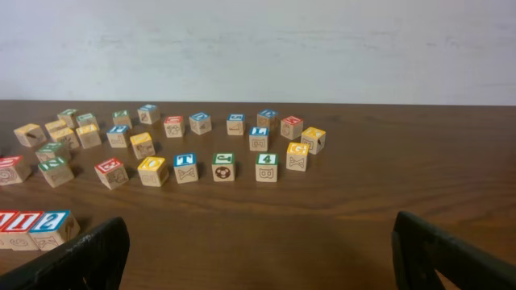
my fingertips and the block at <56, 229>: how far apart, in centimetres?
About 27.6 cm.
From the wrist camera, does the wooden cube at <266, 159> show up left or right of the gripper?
Pretty sure it's right.
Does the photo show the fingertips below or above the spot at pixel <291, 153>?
The fingertips appear below the spot at pixel <291, 153> in the photo.
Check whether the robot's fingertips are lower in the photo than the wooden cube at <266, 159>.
Yes.
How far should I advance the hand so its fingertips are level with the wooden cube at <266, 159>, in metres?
Close to 0.253 m.
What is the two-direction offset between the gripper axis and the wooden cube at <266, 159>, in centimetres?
Shift 1.4 cm right and 10.2 cm down.
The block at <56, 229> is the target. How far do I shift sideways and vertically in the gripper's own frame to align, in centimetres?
It's 20.8 cm left and 12.2 cm down in the gripper's frame.
